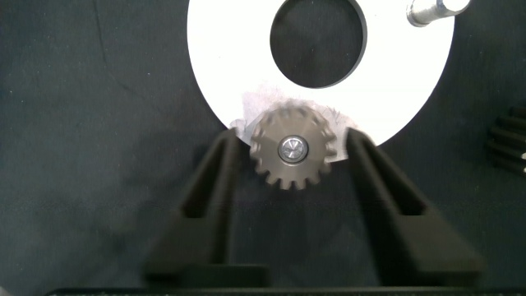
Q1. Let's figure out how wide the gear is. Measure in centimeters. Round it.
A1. Side to side, the width of the gear is about 4cm.

